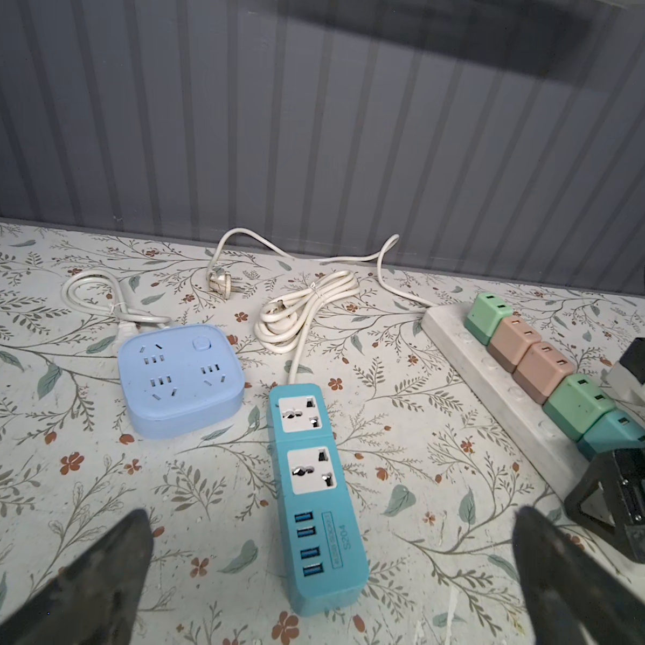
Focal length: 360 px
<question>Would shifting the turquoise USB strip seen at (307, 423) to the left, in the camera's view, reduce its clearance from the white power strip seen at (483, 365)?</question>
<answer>No.</answer>
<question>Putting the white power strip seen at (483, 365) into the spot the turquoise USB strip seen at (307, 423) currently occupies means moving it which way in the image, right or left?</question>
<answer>Left.</answer>
